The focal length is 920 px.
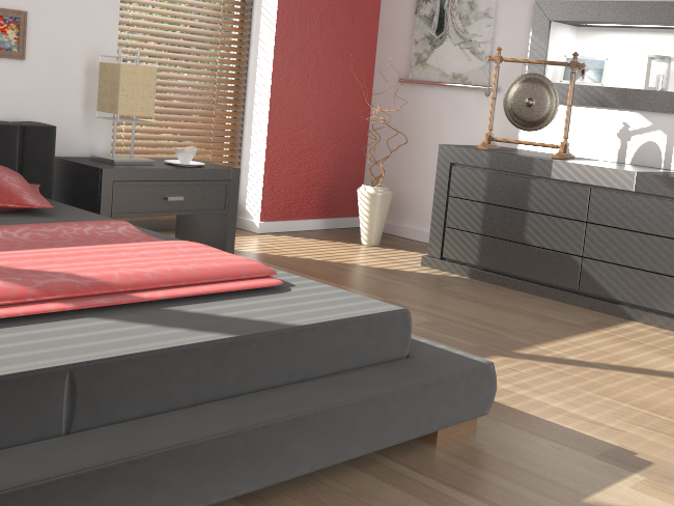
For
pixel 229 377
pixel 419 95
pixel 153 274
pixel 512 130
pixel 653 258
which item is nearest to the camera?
pixel 229 377

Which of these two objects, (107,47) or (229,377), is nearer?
(229,377)

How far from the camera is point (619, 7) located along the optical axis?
4.29m

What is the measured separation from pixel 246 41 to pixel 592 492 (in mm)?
3550

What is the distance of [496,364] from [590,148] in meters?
1.89

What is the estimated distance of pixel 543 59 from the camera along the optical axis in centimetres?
460

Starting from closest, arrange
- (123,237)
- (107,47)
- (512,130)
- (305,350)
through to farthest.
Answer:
(305,350), (123,237), (107,47), (512,130)

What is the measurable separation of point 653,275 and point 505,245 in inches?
28.8

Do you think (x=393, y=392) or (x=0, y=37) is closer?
(x=393, y=392)

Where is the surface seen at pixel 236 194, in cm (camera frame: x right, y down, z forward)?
(-46, -27, 421)

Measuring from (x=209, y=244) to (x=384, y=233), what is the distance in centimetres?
142

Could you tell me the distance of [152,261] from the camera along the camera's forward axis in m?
2.33

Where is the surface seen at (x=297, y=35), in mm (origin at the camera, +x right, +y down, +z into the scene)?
(-219, -1190, 4988)

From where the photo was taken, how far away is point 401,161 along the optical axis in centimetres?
535

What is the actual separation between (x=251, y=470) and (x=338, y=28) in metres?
3.81

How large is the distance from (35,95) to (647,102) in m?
2.75

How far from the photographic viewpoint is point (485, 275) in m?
4.27

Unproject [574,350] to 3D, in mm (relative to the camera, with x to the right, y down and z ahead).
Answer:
(834, 343, 3216)

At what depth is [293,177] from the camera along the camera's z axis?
5.18 m

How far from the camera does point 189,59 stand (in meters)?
4.73

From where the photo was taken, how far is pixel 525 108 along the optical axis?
4.31 m

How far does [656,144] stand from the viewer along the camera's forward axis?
4.22m

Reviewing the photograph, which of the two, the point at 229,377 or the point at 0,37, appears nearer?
the point at 229,377
